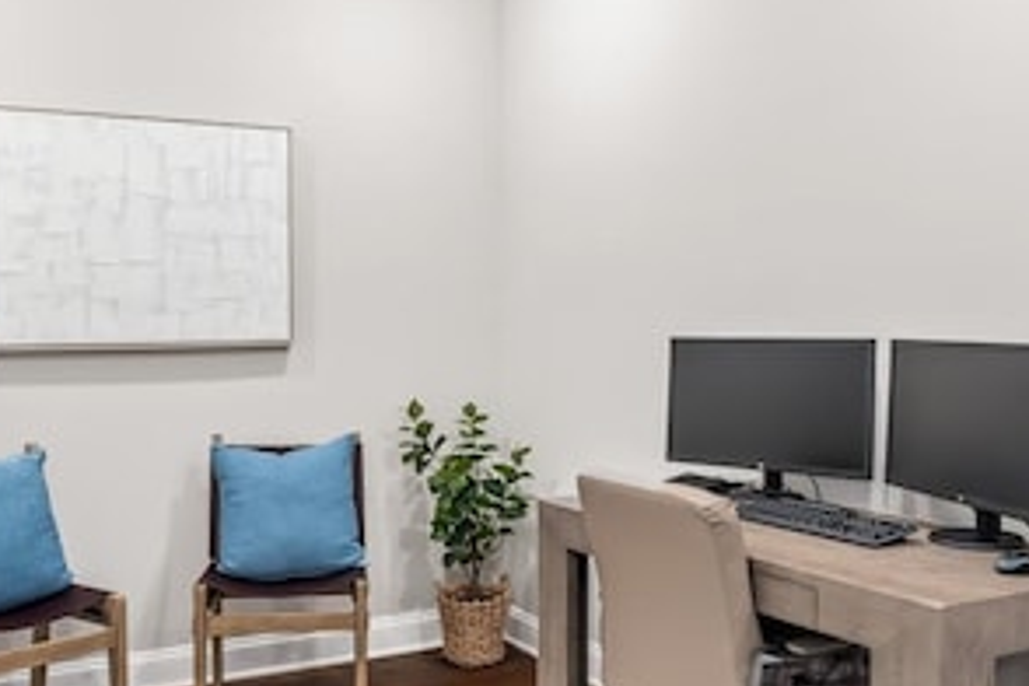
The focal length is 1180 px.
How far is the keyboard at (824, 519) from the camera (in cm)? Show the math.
Edges: (733, 500), (911, 538)
True size ≈ 40.4 cm
Apparent size = √((911 - 733)² + (538 - 500)²) = 182 px
Depth = focal length × true size / apparent size = 1180 × 40.4 / 182 = 261.9 cm
